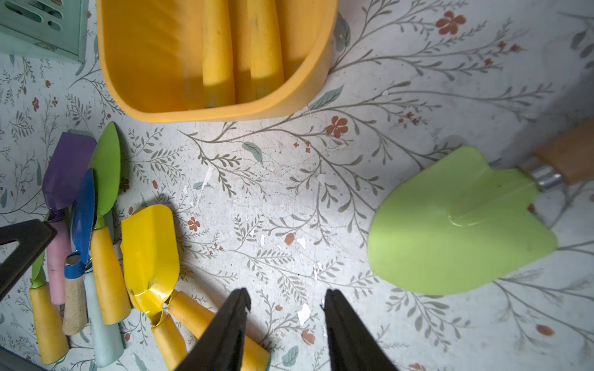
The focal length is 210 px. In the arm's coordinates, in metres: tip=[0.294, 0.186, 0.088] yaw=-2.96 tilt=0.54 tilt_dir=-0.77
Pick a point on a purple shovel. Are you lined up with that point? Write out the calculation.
Purple shovel: pixel (75, 147)
Spot straight below the gripper: (321, 245)
Gap right in the image: about -0.302 m
Gap up in the image: about 0.082 m
Image right, in the arm's axes = (cos(yaw), sin(yaw)) = (cos(-2.96), sin(-2.96)) = (-0.984, -0.181)
Image up, in the arm's axes = (-sin(yaw), cos(yaw)) = (0.181, -0.984)
Move = gap right * image right + gap up * image up = -0.302 * (-0.984, -0.181) + 0.082 * (0.181, -0.984) = (0.312, -0.026) m
New position = tip + move = (0.294, 0.186) + (0.312, -0.026) = (0.606, 0.160) m
Length of the move = sqrt(0.312^2 + (-0.026)^2) = 0.313 m
Lined up (within 0.02 m)? 0.313 >= 0.02, so no
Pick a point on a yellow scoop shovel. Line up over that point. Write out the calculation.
Yellow scoop shovel: pixel (149, 245)
Spot straight below the gripper: (321, 245)
Gap right in the image: about -0.160 m
Gap up in the image: about -0.011 m
Image right, in the arm's axes = (cos(yaw), sin(yaw)) = (cos(-2.96), sin(-2.96)) = (-0.984, -0.181)
Image up, in the arm's axes = (-sin(yaw), cos(yaw)) = (0.181, -0.984)
Move = gap right * image right + gap up * image up = -0.160 * (-0.984, -0.181) + (-0.011) * (0.181, -0.984) = (0.155, 0.040) m
New position = tip + move = (0.294, 0.186) + (0.155, 0.040) = (0.449, 0.226) m
Length of the move = sqrt(0.155^2 + 0.040^2) = 0.160 m
Lined up before the move (within 0.02 m)? 0.160 >= 0.02, so no
